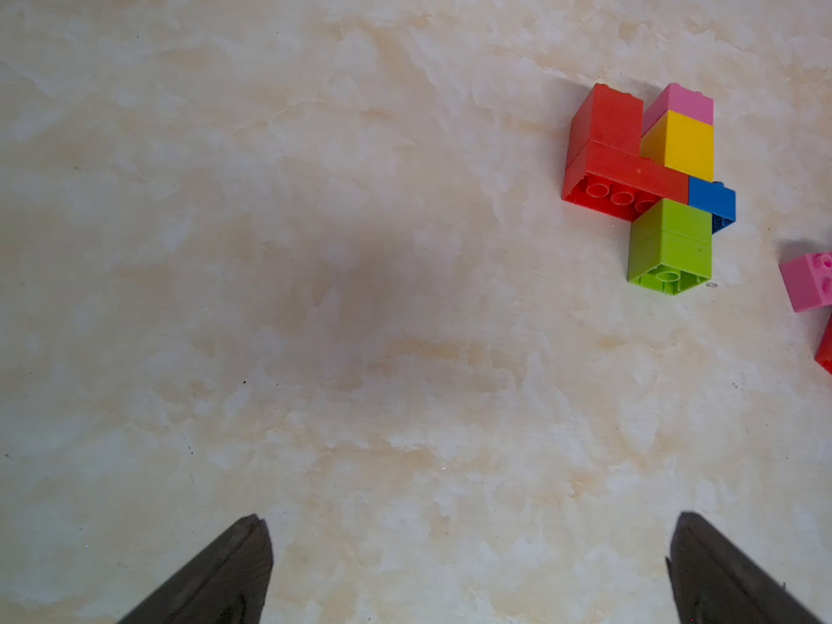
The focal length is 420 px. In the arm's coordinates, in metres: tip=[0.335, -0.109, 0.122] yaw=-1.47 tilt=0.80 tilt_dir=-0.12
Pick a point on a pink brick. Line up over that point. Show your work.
Pink brick: at (820, 284)
Spot straight below the gripper: (413, 493)
Gap right in the picture ≈ 0.250 m
Gap up in the picture ≈ 0.108 m
Picture right, in the arm's axes = (cos(yaw), sin(yaw)) = (cos(-1.47), sin(-1.47)) = (0.101, -0.995)
Picture up, in the arm's axes = (-sin(yaw), cos(yaw)) = (0.995, 0.101)
Move = gap right * picture right + gap up * picture up = 0.250 * (0.101, -0.995) + 0.108 * (0.995, 0.101) = (0.133, -0.238) m
New position = tip + move = (0.335, -0.109) + (0.133, -0.238) = (0.468, -0.347) m
Distance to move = sqrt(0.133^2 + (-0.238)^2) = 0.273 m
Lined up before the move (within 0.02 m)? 0.273 >= 0.02, so no
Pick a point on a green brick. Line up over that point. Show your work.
Green brick: at (669, 232)
Spot straight below the gripper: (413, 493)
Gap right in the picture ≈ 0.134 m
Gap up in the picture ≈ 0.124 m
Picture right, in the arm's axes = (cos(yaw), sin(yaw)) = (cos(-1.47), sin(-1.47)) = (0.101, -0.995)
Picture up, in the arm's axes = (-sin(yaw), cos(yaw)) = (0.995, 0.101)
Move = gap right * picture right + gap up * picture up = 0.134 * (0.101, -0.995) + 0.124 * (0.995, 0.101) = (0.137, -0.121) m
New position = tip + move = (0.335, -0.109) + (0.137, -0.121) = (0.472, -0.230) m
Distance to move = sqrt(0.137^2 + (-0.121)^2) = 0.183 m
Lined up before the move (within 0.02 m)? 0.183 >= 0.02, so no
